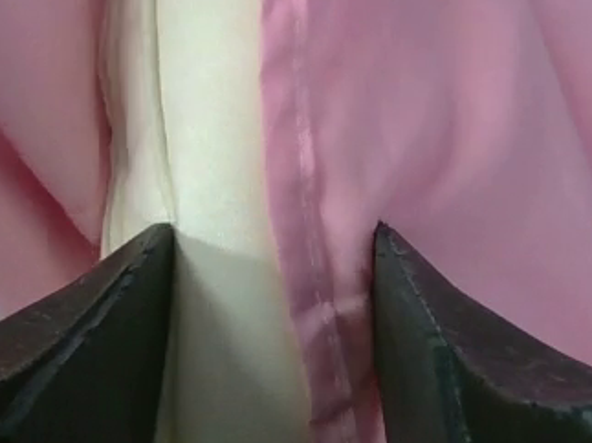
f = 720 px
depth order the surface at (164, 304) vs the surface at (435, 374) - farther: the surface at (164, 304)
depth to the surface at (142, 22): 0.151 m
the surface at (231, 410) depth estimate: 0.132 m
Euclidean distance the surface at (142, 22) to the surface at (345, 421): 0.090 m
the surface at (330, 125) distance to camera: 0.140 m
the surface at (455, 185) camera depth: 0.164 m
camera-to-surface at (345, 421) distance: 0.132 m
